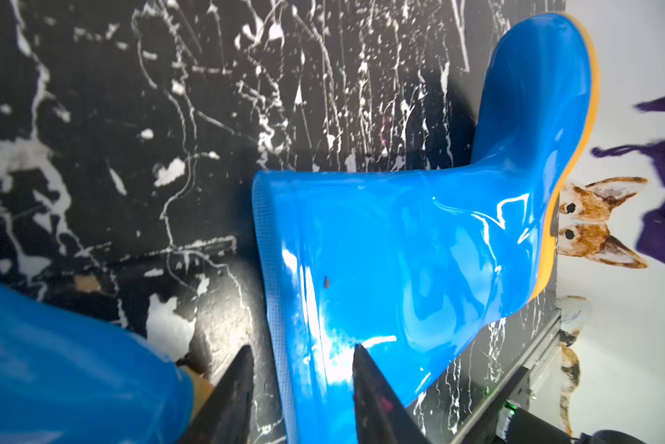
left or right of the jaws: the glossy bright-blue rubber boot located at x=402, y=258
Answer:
Right.
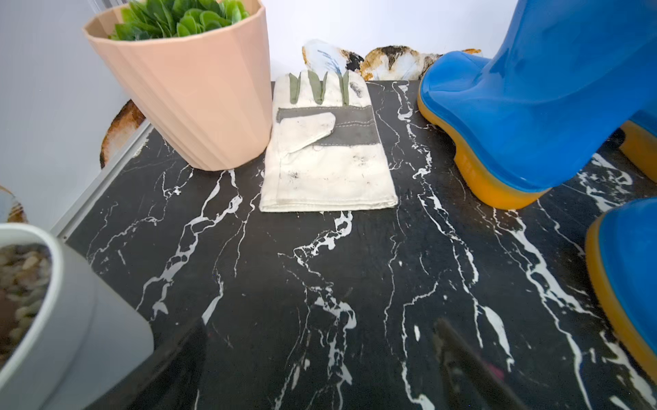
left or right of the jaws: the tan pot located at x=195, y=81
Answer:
Left.
